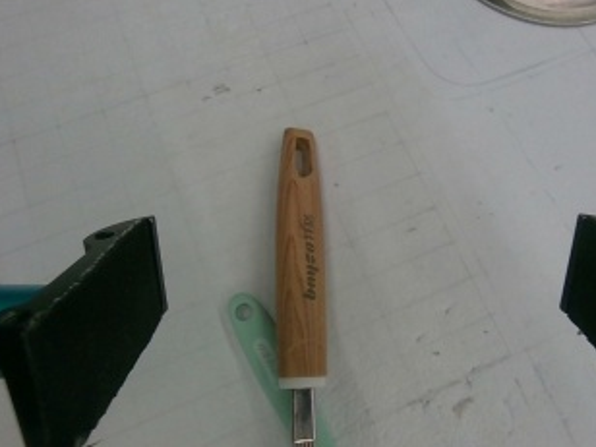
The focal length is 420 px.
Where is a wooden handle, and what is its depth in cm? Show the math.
Location: (300, 264)
Endpoints: (301, 130), (301, 387)
Span in the image = 387 - 130 = 257 px
Real span: about 11.8 cm
Depth = focal length * real span / span in the image = 420 * 11.8 / 257 = 19.3 cm
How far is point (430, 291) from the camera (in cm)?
19.9
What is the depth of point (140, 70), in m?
0.230
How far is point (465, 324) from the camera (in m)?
0.195
